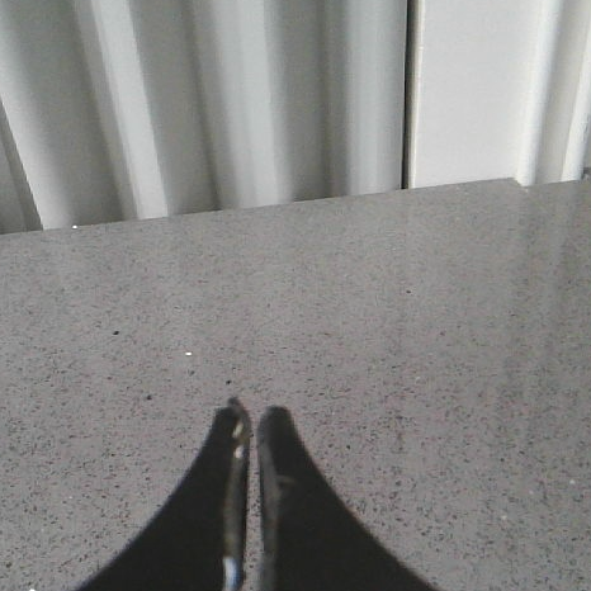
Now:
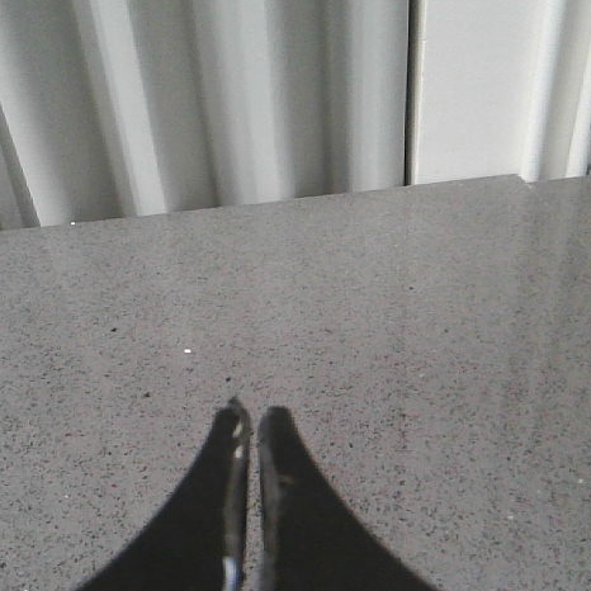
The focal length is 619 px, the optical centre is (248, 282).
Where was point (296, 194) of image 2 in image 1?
[295, 197]
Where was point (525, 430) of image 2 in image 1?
[519, 432]
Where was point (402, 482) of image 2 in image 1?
[398, 483]
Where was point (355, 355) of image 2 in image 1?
[353, 358]
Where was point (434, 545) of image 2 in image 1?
[429, 545]
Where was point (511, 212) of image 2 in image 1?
[507, 216]
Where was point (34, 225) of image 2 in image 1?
[37, 228]
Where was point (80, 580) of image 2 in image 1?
[84, 579]
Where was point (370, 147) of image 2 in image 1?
[369, 151]
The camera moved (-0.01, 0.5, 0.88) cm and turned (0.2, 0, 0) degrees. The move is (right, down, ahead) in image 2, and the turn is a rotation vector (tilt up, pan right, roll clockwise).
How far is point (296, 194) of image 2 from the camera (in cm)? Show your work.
In image 1: (295, 197)
Lens distortion: small
With the camera's turn undone = (295, 197) rotated by (-0.2, 0, 0) degrees = (295, 199)
Disparity in y = 199 - 194 = 5 px, too small to triangulate
Depth ~ 69.8 cm
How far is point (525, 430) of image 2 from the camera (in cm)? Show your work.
In image 1: (519, 432)
Lens distortion: small
With the camera's turn undone = (519, 432) rotated by (-0.2, 0, 0) degrees = (519, 434)
Disparity in x = 519 - 525 = -6 px, too small to triangulate
Depth ~ 38.6 cm
